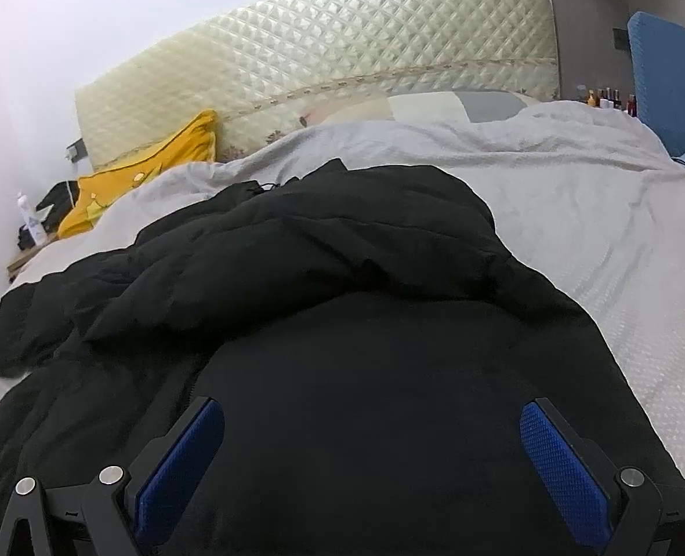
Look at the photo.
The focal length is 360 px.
Depth reading at the quilted cream headboard at (343, 50) in centimetres?
=> approximately 87.6 cm
What's the 3D distance the surface at (526, 359) to the white bed at (662, 258) in centimetres?
=> approximately 25.1 cm
What's the additional depth of the large black padded jacket at (348, 328) compared with the surface at (618, 454) in centimetres?
=> approximately 10.5 cm
Please tell me the depth of the white bed at (662, 258) as seen from the camera. In centimetres, please.
=> approximately 25.9 cm
What's the range from the camera to the surface at (622, 273) in centimetres?
=> approximately 26.1 cm
